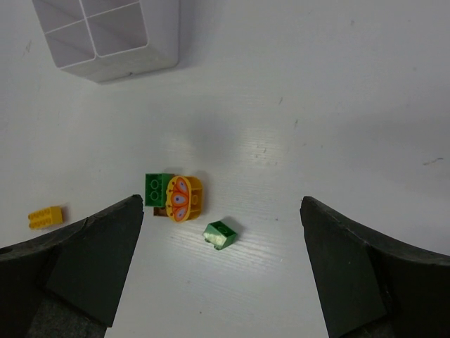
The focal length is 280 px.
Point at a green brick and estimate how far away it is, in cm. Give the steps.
Location: (220, 234)
Endpoints: (206, 225), (231, 244)
Apparent size = sqrt((231 - 206)**2 + (244 - 225)**2) = 31 px
Physical size ~ 4.1 cm
Distance from the camera = focal length * physical size / apparent size = 280 * 4.1 / 31 = 37.0 cm
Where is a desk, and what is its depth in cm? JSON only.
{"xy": [316, 105], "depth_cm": 33.7}
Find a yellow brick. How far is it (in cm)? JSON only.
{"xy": [46, 217], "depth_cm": 49.1}
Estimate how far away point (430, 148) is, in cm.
28.7
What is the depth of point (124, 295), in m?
0.446
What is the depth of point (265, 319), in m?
0.350
